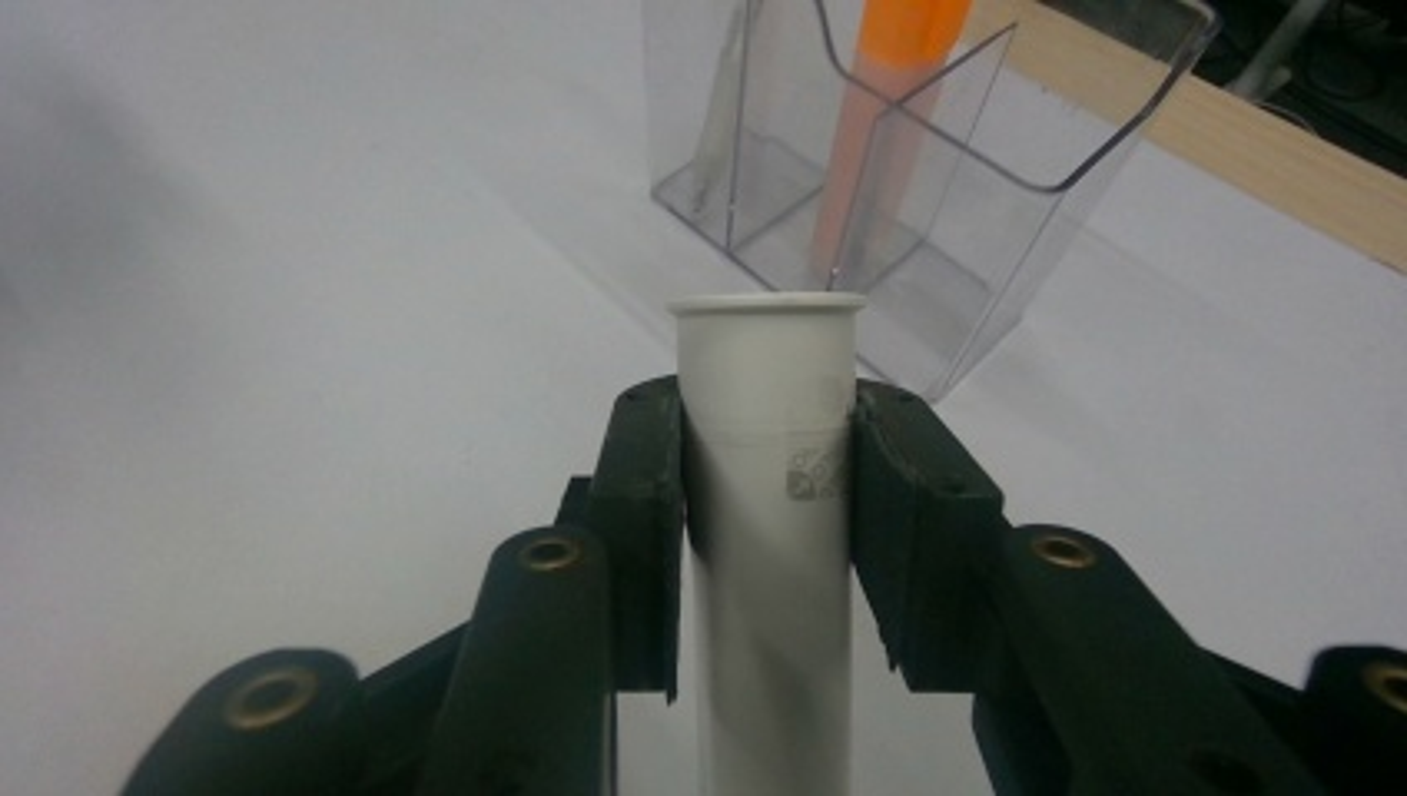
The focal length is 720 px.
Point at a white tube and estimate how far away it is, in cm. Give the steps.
Position in the image: (764, 339)
Edges: (698, 543), (847, 543)
Apparent span = 847 - 698 = 149 px
True span ≈ 1.9 cm
Distance from the camera = focal length * true span / apparent span = 720 * 1.9 / 149 = 9.2 cm
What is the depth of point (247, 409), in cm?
20.7
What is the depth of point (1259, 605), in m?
0.189
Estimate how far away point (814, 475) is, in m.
0.088
